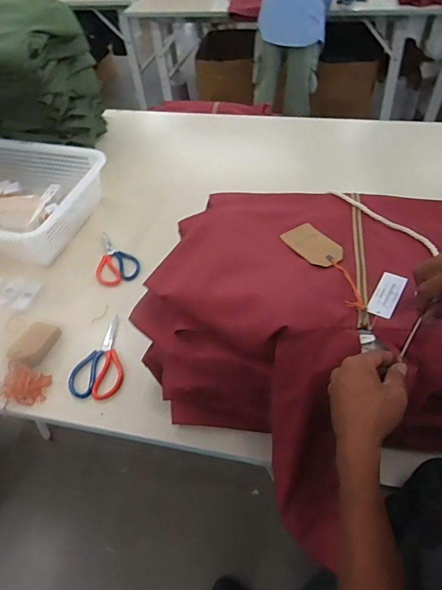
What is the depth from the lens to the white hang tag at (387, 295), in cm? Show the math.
Edges: (395, 274), (376, 316)
Physical size across the view ~ 6.4 cm
Size in the image = sqrt((395 - 376)**2 + (316 - 274)**2) = 46 px
Focal length ~ 400 px
Distance from the camera = focal length * physical size / size in the image = 400 * 6.4 / 46 = 55.7 cm
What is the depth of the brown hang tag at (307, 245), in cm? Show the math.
Edges: (290, 229), (337, 263)
Physical size across the view ~ 9.1 cm
Size in the image = sqrt((337 - 290)**2 + (263 - 229)**2) = 58 px
Distance from the camera = focal length * physical size / size in the image = 400 * 9.1 / 58 = 62.8 cm
